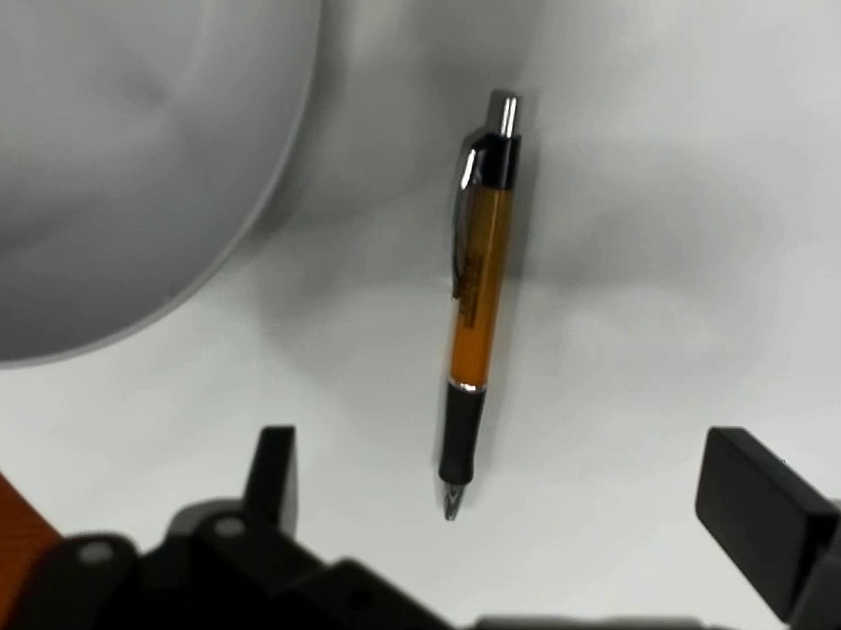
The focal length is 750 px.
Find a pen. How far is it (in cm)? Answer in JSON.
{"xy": [487, 164], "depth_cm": 20.7}
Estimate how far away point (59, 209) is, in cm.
20.7
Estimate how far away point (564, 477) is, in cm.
26.2
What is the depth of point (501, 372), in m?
0.246
